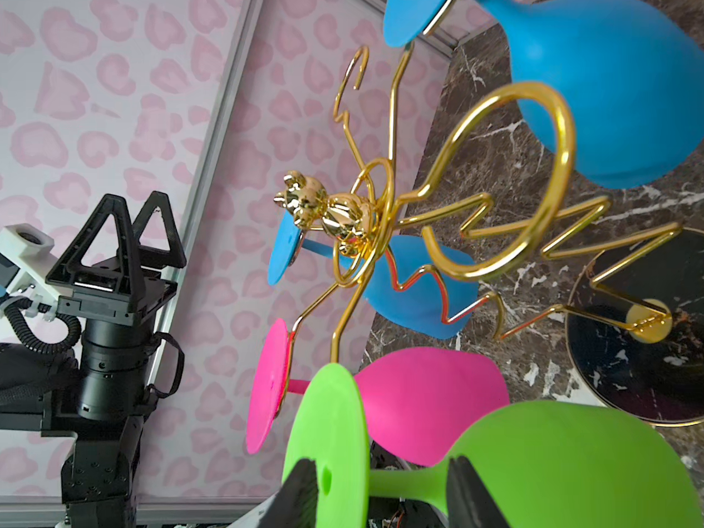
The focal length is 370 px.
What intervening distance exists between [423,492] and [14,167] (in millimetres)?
787

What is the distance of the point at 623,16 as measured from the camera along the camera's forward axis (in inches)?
6.60

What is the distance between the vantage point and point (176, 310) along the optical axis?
73.9 cm

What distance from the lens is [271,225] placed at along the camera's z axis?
773 mm

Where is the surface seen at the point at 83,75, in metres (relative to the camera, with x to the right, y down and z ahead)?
(-0.432, -0.285, 0.640)

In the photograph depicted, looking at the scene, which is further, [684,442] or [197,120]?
[197,120]

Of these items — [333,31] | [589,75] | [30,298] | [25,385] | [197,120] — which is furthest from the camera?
[333,31]

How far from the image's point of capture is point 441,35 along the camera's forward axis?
787mm

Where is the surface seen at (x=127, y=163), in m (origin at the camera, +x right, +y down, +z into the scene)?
(-0.385, -0.162, 0.678)

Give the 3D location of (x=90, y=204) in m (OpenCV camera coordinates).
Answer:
(-0.440, -0.095, 0.670)

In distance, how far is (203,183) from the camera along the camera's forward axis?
0.690m

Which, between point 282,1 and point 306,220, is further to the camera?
point 282,1

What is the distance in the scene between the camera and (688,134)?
18.4cm

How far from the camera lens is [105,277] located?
1.092ft

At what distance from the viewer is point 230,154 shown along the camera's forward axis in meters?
0.728

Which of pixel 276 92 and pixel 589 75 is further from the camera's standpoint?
pixel 276 92

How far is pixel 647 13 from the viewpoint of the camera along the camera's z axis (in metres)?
0.173

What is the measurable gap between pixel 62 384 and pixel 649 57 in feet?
1.612

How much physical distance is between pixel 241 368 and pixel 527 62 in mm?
753

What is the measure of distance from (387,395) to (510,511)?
0.146m

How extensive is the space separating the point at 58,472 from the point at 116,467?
46.4 cm

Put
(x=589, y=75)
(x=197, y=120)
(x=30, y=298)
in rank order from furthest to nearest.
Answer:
1. (x=197, y=120)
2. (x=30, y=298)
3. (x=589, y=75)

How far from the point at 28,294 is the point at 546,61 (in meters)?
0.463
